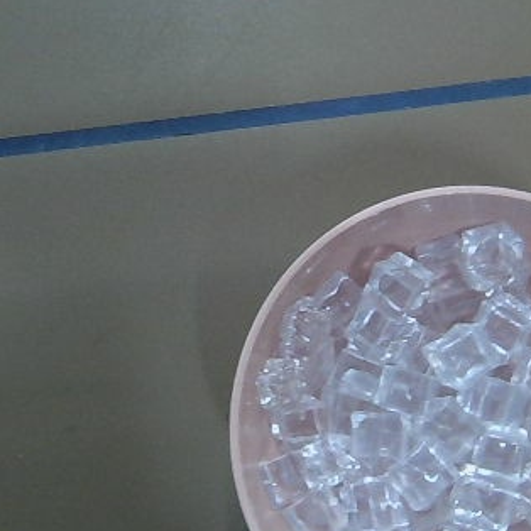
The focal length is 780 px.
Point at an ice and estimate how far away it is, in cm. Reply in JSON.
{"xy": [460, 355], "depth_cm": 36.7}
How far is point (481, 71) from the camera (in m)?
0.429
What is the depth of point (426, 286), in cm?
36.7
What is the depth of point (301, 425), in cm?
37.1
